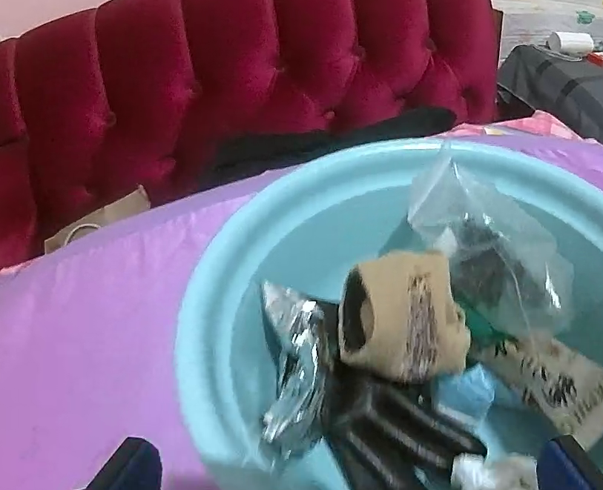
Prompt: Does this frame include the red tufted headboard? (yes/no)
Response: yes

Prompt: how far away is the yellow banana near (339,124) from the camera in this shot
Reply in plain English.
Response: I can't find the yellow banana in this picture.

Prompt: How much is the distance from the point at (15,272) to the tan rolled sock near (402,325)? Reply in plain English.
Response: Somewhere around 362mm.

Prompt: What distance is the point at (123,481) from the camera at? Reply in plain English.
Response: 85mm.

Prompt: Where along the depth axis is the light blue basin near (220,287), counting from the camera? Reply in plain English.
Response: Close to 232mm.

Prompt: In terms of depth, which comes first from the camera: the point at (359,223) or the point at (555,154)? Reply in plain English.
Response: That would be the point at (359,223).

